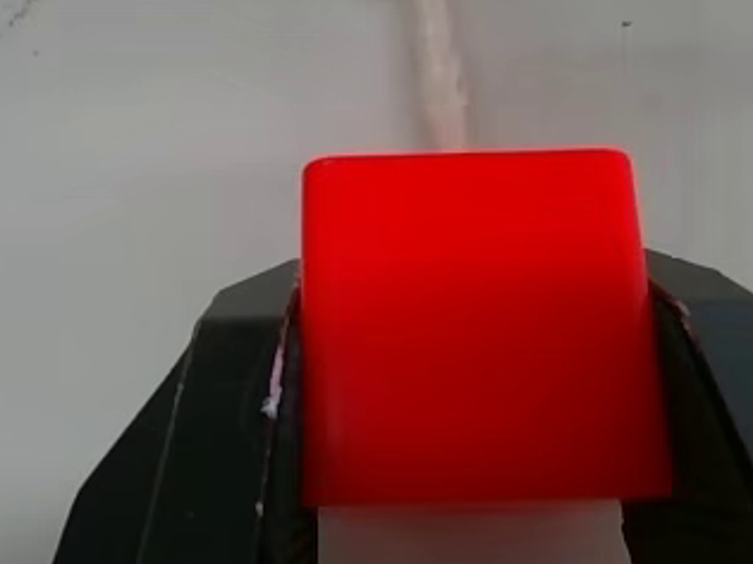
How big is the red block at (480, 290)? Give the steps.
True size ≈ 3.0 cm
Opposite edges: (476, 151), (488, 504)
Size in the image = sqrt((488 - 476)^2 + (504 - 151)^2) = 353 px
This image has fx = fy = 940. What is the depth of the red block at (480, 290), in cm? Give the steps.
Distance from the camera = focal length * true size / size in the image = 940 * 3.0 / 353 = 8.0 cm
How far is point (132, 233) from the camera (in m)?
0.104
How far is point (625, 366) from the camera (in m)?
0.075
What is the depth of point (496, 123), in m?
0.106
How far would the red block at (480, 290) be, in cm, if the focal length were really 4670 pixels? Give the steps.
Distance from the camera = focal length * true size / size in the image = 4670 * 3.0 / 353 = 39.7 cm
